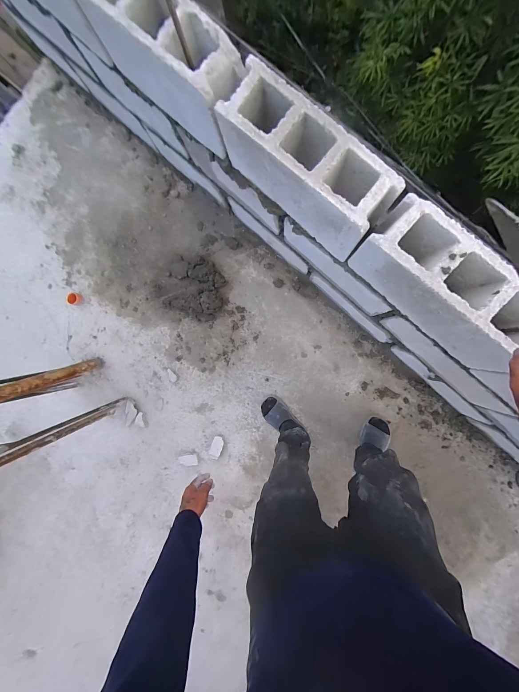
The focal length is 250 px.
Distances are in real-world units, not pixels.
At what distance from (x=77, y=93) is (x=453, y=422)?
218.1 cm

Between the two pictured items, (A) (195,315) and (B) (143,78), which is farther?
(A) (195,315)

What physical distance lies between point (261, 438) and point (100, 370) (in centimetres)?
79.5

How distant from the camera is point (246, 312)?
1119 millimetres

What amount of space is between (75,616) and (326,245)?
1.881 metres

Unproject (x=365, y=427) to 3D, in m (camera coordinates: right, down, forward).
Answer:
(0.438, 0.340, 1.057)

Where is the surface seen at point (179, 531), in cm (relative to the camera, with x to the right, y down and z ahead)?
(-15.2, 35.3, 48.3)

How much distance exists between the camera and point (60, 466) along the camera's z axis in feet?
3.796

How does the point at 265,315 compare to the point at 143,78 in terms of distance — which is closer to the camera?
the point at 143,78

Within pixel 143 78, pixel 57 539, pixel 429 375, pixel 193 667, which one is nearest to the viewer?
pixel 143 78

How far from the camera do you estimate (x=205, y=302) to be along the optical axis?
1.083m

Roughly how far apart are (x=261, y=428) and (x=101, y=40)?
1294 millimetres

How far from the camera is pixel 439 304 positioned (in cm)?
50.0

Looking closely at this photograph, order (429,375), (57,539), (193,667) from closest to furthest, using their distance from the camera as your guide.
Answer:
1. (429,375)
2. (193,667)
3. (57,539)

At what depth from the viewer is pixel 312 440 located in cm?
113.2

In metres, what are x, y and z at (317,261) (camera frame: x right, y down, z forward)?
(0.182, -0.264, 0.798)

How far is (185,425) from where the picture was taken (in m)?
1.151

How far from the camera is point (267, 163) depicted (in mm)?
537

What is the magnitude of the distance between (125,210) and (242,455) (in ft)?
4.000

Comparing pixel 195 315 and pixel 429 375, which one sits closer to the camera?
pixel 429 375

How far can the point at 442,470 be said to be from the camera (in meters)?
1.085

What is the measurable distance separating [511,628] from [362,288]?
1.548m

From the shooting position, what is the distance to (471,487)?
42.08 inches
